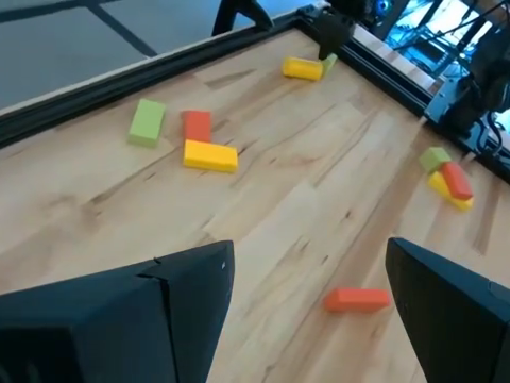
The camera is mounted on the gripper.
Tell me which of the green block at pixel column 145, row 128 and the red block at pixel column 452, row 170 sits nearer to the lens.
the green block
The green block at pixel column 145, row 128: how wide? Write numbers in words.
three centimetres
